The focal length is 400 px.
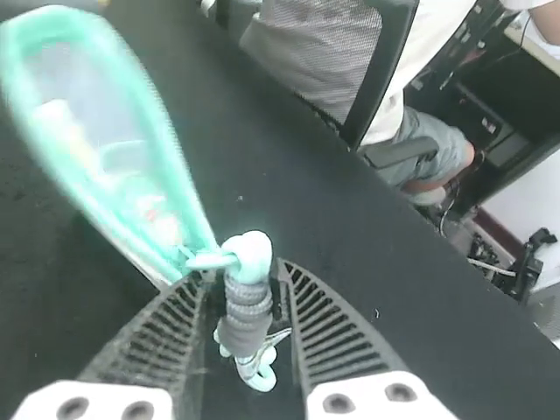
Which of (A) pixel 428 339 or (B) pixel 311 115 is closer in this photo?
(A) pixel 428 339

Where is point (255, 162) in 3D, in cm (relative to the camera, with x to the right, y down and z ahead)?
(-2.2, -4.7, 44.1)

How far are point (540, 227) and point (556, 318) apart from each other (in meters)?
0.43

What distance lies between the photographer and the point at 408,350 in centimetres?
37.7

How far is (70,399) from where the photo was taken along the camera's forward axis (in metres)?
0.07

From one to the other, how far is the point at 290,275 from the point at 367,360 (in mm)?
41

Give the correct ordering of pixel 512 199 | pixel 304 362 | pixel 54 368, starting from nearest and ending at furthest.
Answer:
pixel 304 362 → pixel 54 368 → pixel 512 199

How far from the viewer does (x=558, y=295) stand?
114.6cm

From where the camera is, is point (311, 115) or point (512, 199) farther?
point (512, 199)

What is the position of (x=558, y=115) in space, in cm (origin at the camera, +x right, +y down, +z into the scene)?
(75.1, -23.5, 105.3)

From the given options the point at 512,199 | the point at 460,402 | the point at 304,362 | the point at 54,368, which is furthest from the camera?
the point at 512,199

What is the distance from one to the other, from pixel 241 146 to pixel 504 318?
35.0 centimetres

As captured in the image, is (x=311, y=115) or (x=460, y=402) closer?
(x=460, y=402)

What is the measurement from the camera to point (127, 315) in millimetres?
307

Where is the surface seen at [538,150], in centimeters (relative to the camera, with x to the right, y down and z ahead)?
(73.4, -15.0, 111.1)

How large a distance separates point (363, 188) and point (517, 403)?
0.27 m

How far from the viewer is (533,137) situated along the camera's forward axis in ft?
3.69

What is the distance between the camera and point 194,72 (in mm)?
489

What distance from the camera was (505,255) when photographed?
1.42m

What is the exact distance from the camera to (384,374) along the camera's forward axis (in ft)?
0.26

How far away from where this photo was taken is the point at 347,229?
435 mm

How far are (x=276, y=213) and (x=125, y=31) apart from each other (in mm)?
296

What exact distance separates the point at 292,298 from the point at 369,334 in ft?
0.08
